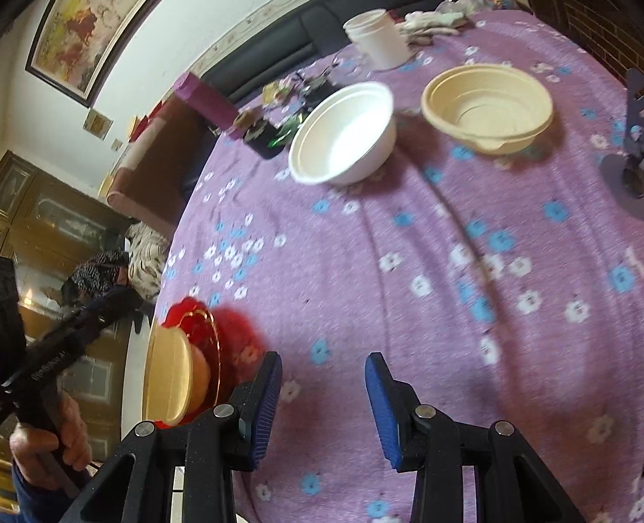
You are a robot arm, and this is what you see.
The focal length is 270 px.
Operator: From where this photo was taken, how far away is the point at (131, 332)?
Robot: 246.2 cm
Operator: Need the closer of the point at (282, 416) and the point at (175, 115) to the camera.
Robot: the point at (282, 416)
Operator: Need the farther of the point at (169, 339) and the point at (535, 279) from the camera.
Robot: the point at (169, 339)
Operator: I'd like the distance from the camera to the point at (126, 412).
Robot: 199.2 cm
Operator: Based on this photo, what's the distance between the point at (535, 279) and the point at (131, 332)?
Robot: 336.5 cm
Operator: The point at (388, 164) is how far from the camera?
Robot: 29.3 cm
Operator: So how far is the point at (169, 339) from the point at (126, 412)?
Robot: 298.0 cm
